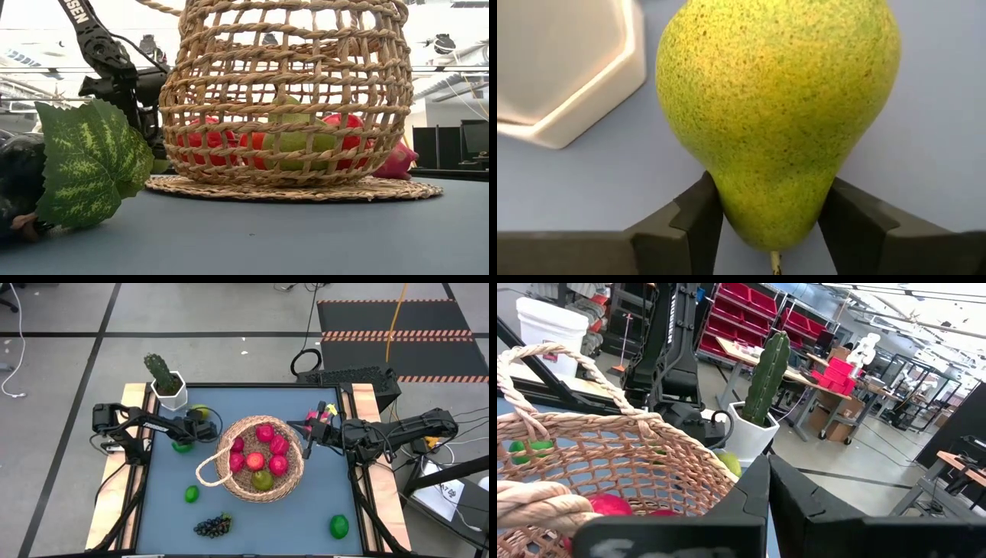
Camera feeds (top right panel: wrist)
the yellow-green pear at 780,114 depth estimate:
62 mm.
